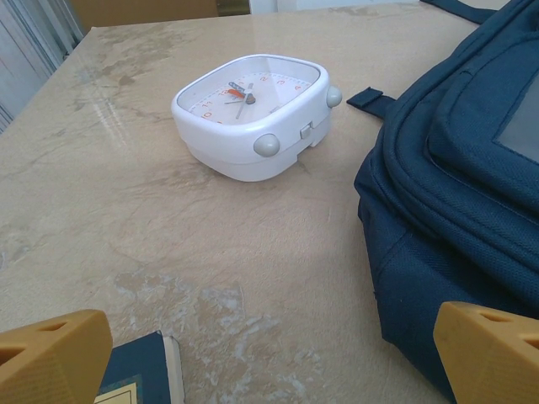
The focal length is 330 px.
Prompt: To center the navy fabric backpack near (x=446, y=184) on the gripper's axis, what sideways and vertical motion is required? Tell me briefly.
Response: 69 millimeters right and 20 millimeters up, roughly.

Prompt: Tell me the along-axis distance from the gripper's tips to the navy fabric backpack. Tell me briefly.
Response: 54 millimeters along the approach axis.

